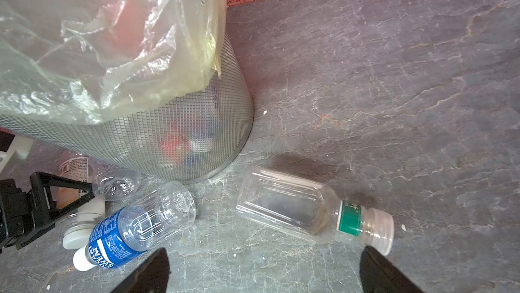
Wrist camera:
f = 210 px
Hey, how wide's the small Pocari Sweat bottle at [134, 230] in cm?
5.9cm

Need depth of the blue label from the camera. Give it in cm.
25.4cm

